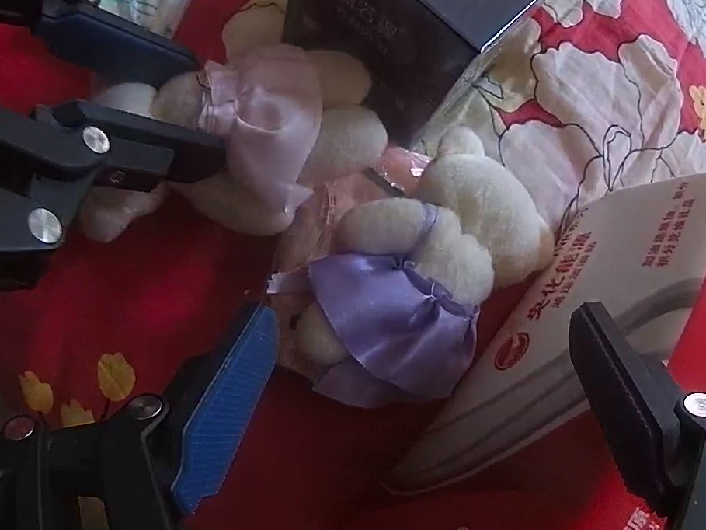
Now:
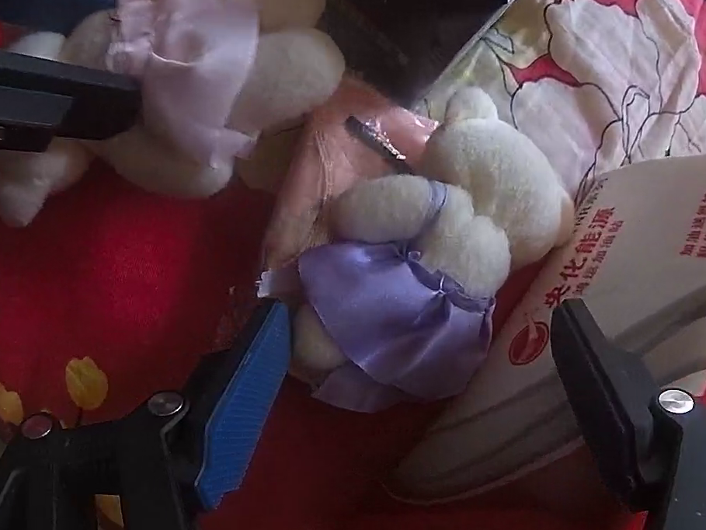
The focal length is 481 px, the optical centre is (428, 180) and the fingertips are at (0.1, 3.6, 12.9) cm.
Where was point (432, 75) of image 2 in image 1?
[424, 118]
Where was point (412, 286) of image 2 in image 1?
[407, 289]
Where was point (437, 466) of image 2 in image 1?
[429, 460]
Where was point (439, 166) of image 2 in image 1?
[432, 192]
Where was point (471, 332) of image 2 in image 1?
[456, 335]
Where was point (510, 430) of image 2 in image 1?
[492, 423]
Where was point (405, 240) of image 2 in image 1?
[401, 253]
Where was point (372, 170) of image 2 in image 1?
[373, 195]
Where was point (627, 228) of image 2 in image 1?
[600, 247]
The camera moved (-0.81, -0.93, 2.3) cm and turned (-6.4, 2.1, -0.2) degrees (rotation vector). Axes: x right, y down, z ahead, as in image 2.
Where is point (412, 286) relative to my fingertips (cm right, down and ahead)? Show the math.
In image 1: (407, 289)
Lens distortion: small
Corrected for the turn = (407, 289) rotated by (6.4, -2.1, 0.2) degrees = (390, 234)
Parallax in y = 234 - 286 = -52 px
Pixels from centre = 234 - 180 = 54 px
Depth = (focal length * move down - pixels from centre * move ahead) / parallax = (481 * (-0.93) - 54 * 2.3) / (-52) = (-447.33 - 124.2) / (-52) = -571.53 / (-52) = 11.0 cm
Right of the camera = (x - centre x) * depth / focal length = (412 - 428) * 11.0 / 481 = -0.4 cm
Down from the camera = (y - centre y) * depth / focal length = (286 - 180) * 11.0 / 481 = 2.4 cm
Offset = (right, down, depth) - fingertips = (-0.4, 2.4, 11.0) - (0.1, 3.6, 12.9) = (-0.5, -1.2, -1.9) cm
Would closing now pinch that exact spot? maybe
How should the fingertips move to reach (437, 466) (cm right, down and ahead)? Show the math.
In image 1: (429, 460)
Lens distortion: large, but it mostly cancels out here
Corrected for the turn = (429, 460) rotated by (6.4, -2.1, 0.2) degrees = (411, 392)
Parallax in y = 392 - 466 = -74 px
Pixels from centre = 392 - 180 = 212 px
Depth = (focal length * move down - pixels from centre * move ahead) / parallax = (481 * (-0.93) - 212 * 2.3) / (-74) = (-447.33 - 487.6) / (-74) = -934.93 / (-74) = 12.6 cm
Right of the camera ~ 0.3 cm
Down from the camera ~ 8.6 cm
Offset = (right, down, depth) - fingertips = (0.3, 8.6, 12.6) - (0.1, 3.6, 12.9) = (0.2, 5.0, -0.3) cm
Would closing now pinch that exact spot? no
